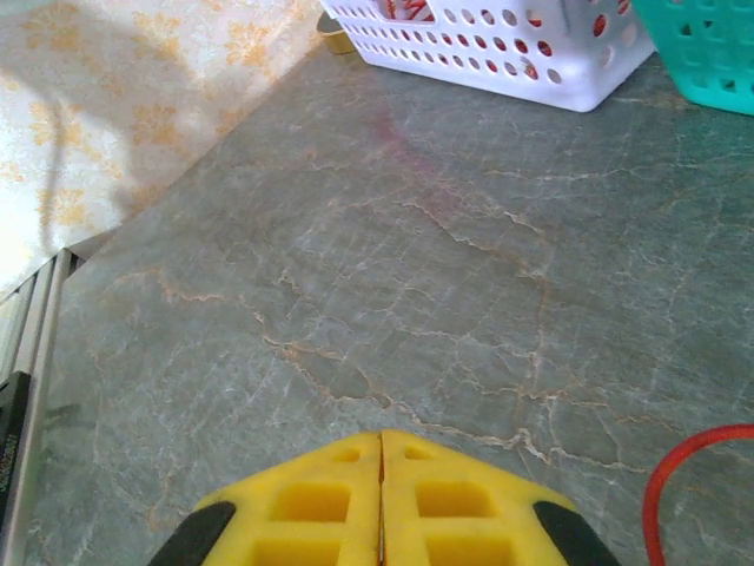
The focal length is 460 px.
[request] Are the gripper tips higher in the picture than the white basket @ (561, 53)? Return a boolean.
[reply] False.
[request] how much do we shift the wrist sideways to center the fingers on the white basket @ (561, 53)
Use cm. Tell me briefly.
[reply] 7.8 cm to the right, more or less.
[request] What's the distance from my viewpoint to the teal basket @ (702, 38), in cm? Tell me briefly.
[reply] Approximately 15.3 cm.
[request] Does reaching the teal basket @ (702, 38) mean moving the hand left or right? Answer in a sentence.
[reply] It's right for the teal basket @ (702, 38).
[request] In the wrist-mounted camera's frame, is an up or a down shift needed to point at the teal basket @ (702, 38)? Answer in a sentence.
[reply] Shift up.
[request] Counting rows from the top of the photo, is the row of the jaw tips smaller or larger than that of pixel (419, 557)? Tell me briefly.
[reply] The row number is smaller for the jaw tips.
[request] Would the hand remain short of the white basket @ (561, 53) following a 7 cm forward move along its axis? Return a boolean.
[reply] true
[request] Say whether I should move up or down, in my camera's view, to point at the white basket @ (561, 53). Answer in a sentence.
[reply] Move up in the image.
